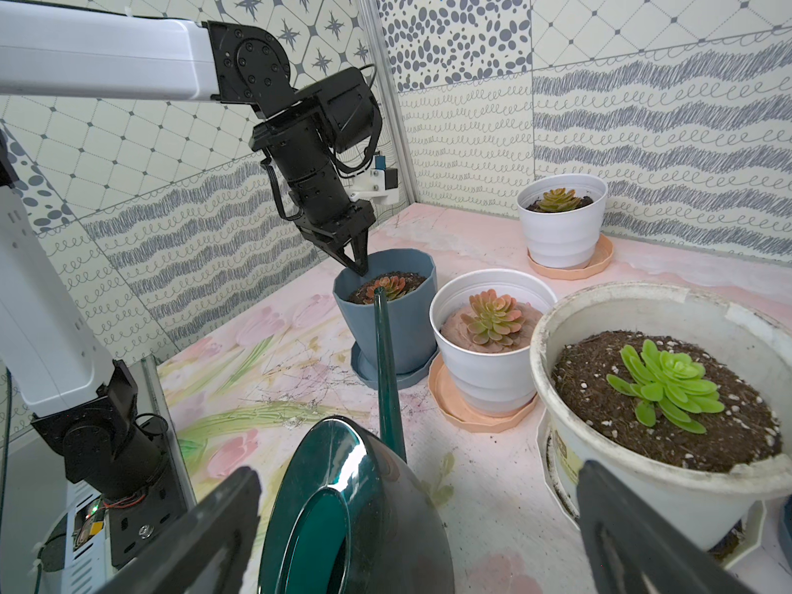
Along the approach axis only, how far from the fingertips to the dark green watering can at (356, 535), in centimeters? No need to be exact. 5 cm
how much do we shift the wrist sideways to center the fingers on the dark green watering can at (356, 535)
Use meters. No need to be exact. Left: 0.03 m
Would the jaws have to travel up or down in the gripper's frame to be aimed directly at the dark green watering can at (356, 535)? Down
